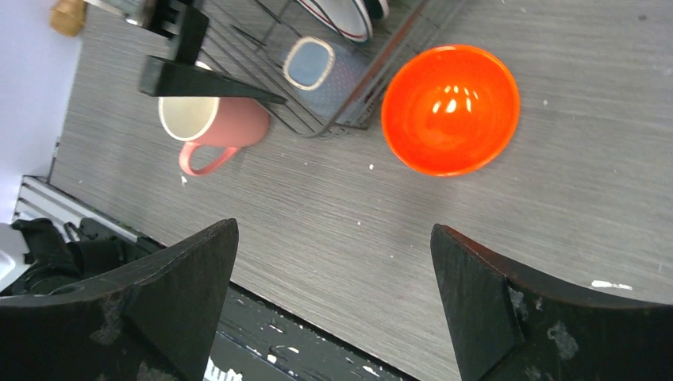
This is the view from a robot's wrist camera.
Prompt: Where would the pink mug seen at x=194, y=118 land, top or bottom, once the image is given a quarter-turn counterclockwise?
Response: Bottom

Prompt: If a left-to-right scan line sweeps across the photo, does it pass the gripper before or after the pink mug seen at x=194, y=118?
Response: After

